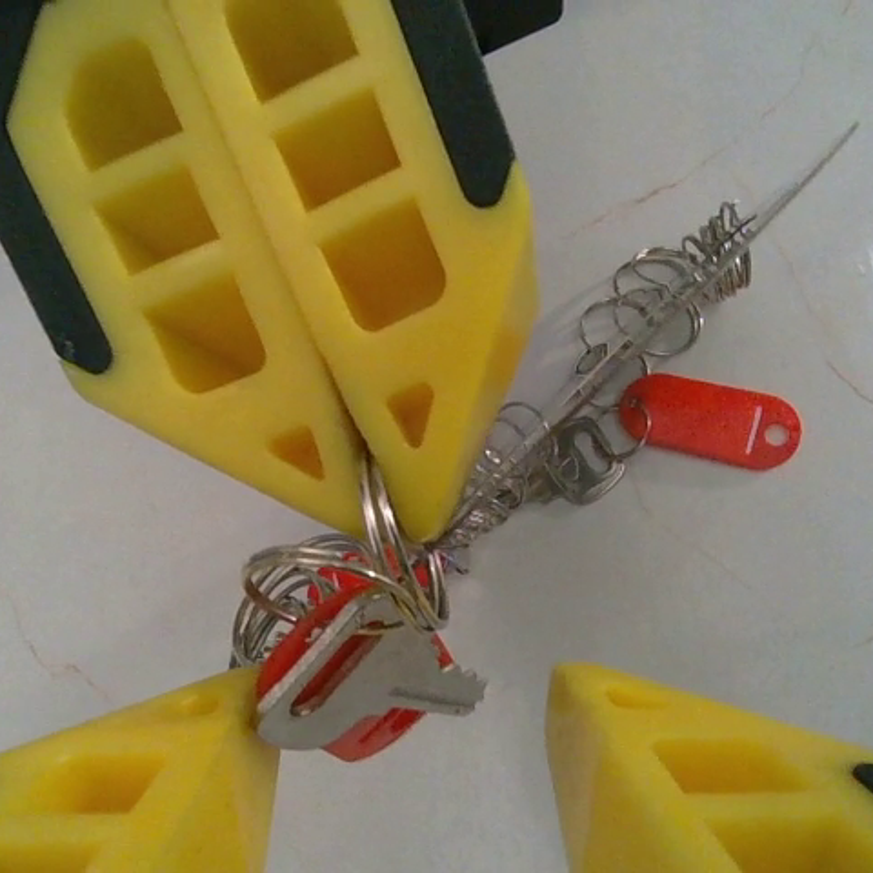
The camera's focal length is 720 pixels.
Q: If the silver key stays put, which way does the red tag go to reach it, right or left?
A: left
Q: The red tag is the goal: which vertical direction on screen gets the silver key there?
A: up
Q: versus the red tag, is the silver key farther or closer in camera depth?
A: closer
